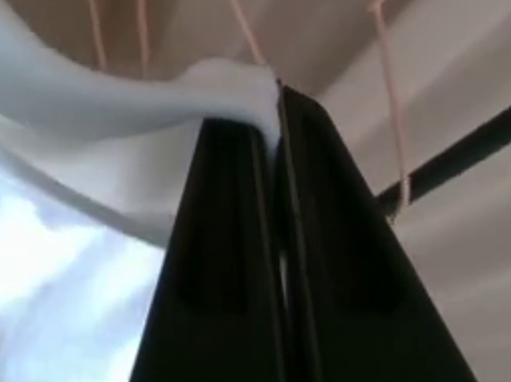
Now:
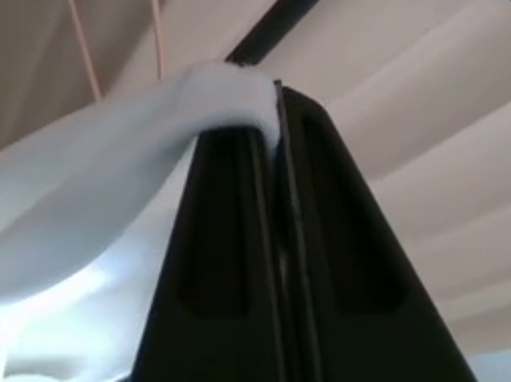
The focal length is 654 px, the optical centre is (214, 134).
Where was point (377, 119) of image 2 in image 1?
out of view
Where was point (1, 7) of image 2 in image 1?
[172, 60]
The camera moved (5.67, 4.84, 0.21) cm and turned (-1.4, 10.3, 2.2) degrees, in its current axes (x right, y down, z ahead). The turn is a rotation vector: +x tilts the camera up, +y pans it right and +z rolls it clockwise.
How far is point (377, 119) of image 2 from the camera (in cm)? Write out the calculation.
Same point in image 1: out of view, so can't triangulate
Estimated depth ≈ 81.0 cm
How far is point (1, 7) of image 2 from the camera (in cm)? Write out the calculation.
Same point in image 1: (172, 60)
Lens distortion: small
With the camera's turn undone = (172, 60) rotated by (1.4, -10.3, -2.2) degrees = (48, 45)
Shift in x = 48 - 1 = 47 px
Pixels from centre = 48 - 214 = -166 px
Depth = (focal length * move right - pixels from centre * move ahead) / shift = (654 * 5.67 - (-166) * 0.21) / 47 = (3708.18 - (-34.86)) / 47 = 3743.04 / 47 = 79.6 cm
